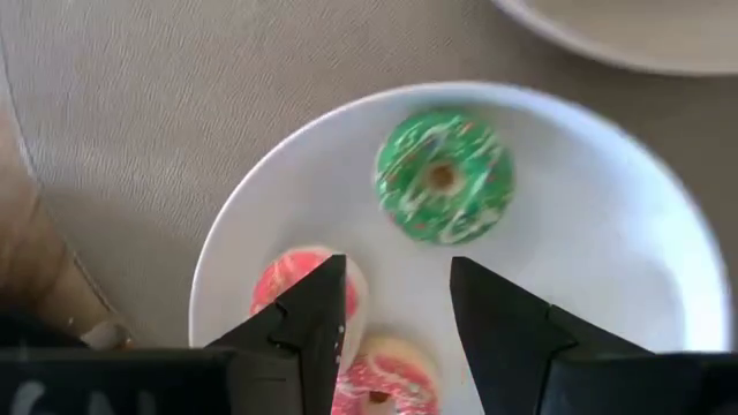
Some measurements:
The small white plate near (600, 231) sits 14.4cm from the camera.
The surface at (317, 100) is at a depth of 14.5cm.
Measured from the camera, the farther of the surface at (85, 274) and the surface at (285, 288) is the surface at (85, 274).
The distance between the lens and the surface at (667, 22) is 11.9cm.
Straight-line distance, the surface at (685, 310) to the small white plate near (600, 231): 4.2cm.
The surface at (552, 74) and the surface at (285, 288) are 12.7cm apart.
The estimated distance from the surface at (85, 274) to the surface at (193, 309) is 6.5cm.
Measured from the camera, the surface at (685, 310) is 13.9cm away.
